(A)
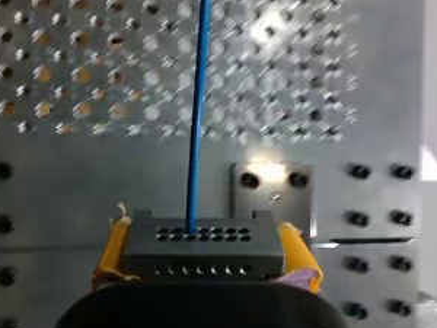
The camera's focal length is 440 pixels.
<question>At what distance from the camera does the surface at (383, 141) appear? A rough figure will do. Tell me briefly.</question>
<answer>I'd say 0.28 m.</answer>
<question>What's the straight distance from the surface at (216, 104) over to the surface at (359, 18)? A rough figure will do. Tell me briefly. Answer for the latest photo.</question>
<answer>I get 0.10 m.</answer>
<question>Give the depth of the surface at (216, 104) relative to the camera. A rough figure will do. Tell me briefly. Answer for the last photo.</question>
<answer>Somewhere near 0.26 m.</answer>
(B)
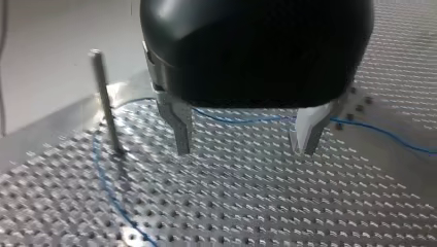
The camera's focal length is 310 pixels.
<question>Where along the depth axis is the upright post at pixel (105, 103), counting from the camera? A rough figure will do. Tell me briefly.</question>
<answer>The depth is 0.33 m.</answer>
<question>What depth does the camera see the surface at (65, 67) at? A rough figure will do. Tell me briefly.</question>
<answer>That's 0.50 m.</answer>
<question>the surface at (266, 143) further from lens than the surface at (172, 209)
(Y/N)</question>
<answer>Y.</answer>
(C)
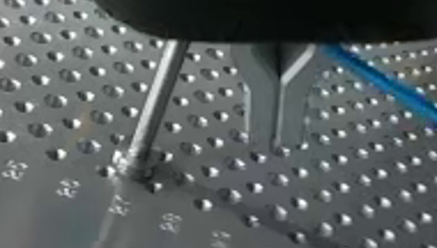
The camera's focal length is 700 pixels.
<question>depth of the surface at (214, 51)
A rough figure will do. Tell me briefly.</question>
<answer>I'd estimate 0.36 m.</answer>
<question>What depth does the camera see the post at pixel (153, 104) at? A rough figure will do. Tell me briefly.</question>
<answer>0.26 m or so.</answer>
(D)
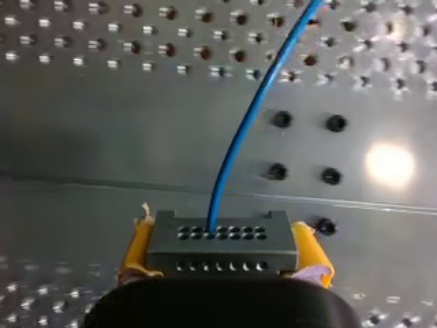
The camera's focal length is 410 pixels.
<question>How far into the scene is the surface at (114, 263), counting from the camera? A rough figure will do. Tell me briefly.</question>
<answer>That's 0.25 m.</answer>
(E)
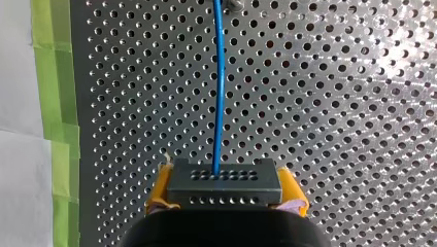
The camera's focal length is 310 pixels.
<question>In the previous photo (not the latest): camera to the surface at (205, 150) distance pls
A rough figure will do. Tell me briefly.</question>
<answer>I'd estimate 0.24 m.</answer>
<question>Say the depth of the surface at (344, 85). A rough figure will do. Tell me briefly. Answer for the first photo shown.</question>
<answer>About 0.28 m from the camera.</answer>
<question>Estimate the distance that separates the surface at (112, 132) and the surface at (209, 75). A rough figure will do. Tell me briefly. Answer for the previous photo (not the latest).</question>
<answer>Straight line: 0.07 m.</answer>
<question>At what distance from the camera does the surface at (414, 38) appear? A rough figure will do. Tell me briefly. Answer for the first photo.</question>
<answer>I'd say 0.28 m.</answer>
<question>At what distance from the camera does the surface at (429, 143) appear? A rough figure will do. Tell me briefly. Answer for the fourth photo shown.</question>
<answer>About 0.24 m.</answer>
